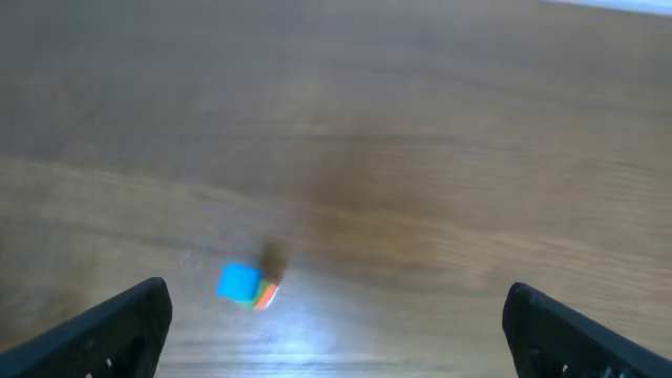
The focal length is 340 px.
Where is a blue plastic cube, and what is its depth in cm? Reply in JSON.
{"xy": [238, 282], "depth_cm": 30.2}
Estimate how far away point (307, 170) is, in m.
0.446
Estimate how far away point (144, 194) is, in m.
0.434
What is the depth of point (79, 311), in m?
0.394
